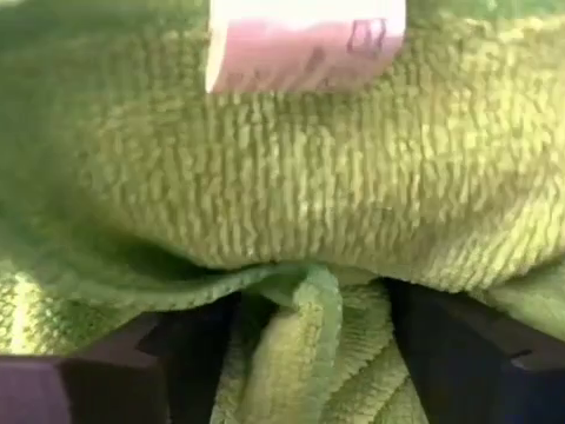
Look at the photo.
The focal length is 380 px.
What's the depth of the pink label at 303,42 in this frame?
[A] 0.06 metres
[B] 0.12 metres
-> A
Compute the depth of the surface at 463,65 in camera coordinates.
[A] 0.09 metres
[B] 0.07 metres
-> B
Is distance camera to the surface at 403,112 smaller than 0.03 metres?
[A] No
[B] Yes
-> A
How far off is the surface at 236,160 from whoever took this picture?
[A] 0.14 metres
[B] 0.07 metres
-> B
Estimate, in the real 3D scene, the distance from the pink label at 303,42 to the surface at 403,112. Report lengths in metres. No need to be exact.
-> 0.02 metres.
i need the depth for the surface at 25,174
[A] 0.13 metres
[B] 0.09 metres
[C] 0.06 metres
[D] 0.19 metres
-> C
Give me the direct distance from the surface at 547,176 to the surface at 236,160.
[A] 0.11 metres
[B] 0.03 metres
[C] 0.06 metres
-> C
